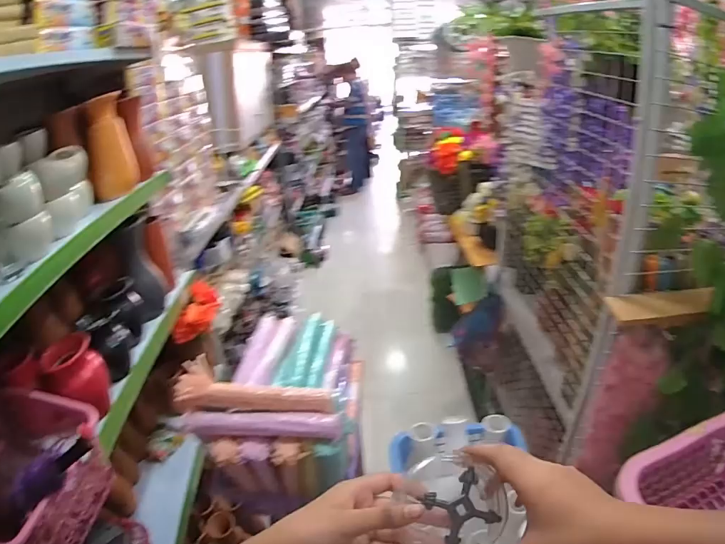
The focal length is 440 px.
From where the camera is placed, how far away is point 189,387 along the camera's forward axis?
0.743 meters

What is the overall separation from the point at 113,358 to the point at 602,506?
0.973 m

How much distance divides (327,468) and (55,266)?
0.658 meters

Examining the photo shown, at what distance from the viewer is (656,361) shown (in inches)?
30.34

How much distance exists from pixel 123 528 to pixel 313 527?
0.735m

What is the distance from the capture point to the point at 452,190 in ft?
7.433

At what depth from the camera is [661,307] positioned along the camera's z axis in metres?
0.691

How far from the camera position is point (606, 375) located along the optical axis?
2.771ft

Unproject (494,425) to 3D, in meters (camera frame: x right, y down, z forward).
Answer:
(0.289, 0.341, 0.895)

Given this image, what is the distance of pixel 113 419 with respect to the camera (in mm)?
771

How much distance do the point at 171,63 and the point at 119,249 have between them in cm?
84.4

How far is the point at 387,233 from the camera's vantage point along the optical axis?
4273 millimetres

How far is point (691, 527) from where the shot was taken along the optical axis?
198 mm

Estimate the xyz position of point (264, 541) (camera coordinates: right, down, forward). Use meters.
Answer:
(-0.077, 0.197, 0.273)

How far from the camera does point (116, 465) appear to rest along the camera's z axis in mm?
941

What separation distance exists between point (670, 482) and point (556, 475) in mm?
296

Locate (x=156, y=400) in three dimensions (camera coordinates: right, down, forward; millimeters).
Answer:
(-747, 448, 1390)

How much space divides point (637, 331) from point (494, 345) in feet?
3.473
